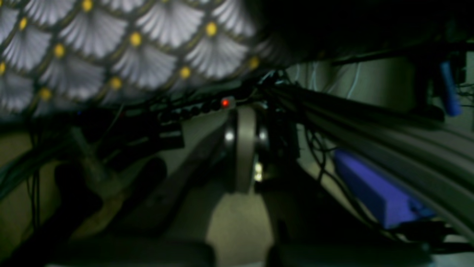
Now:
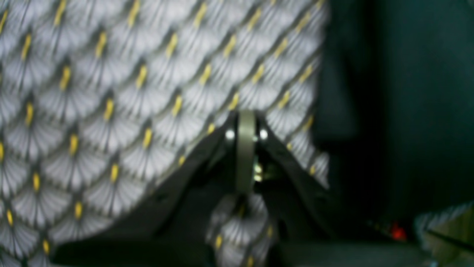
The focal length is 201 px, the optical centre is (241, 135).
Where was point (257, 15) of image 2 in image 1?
out of view
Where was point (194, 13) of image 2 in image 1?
out of view
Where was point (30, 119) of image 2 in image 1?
out of view
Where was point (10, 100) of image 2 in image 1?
out of view
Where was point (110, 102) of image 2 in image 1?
out of view
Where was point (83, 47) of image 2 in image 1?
out of view
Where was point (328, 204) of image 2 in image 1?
on the gripper
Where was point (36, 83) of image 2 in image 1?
out of view
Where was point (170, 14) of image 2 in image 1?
out of view
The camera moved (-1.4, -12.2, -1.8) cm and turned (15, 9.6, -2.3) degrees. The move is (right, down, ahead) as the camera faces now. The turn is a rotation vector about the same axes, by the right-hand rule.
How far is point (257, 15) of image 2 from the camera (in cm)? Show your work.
Same point in image 1: out of view, so can't triangulate
Depth by eye: about 13.5 cm
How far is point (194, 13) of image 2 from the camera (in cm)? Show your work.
Same point in image 1: out of view, so can't triangulate
Depth by eye: about 12.4 cm
